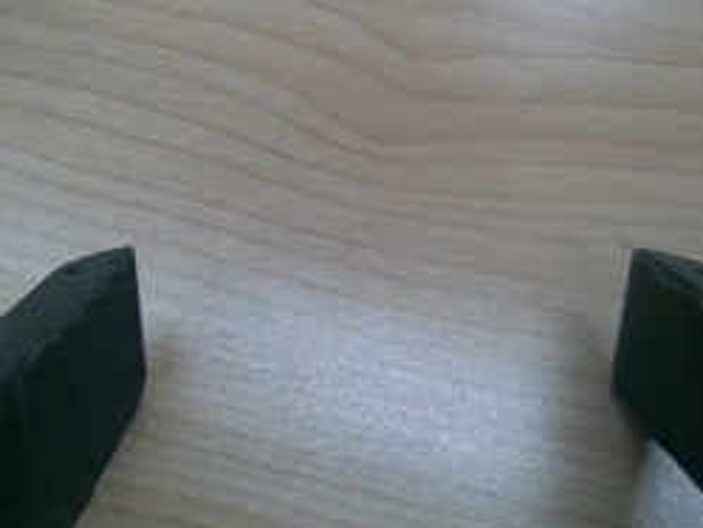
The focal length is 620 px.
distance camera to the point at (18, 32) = 14 cm
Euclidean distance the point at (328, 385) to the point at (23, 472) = 5 cm
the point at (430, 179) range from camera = 12 cm
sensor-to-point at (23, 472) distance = 6 cm
